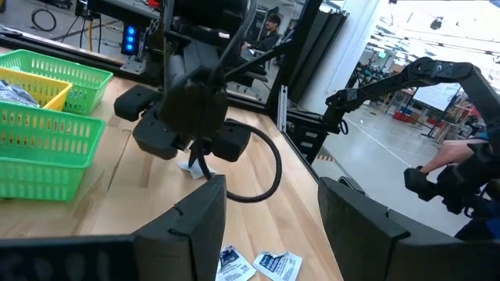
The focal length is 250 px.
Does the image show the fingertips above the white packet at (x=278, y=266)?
yes
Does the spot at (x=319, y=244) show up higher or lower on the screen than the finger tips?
lower
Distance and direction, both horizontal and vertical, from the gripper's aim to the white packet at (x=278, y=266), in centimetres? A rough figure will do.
right by 2 cm, down by 18 cm
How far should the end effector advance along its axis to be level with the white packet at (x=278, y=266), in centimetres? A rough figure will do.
approx. 13 cm
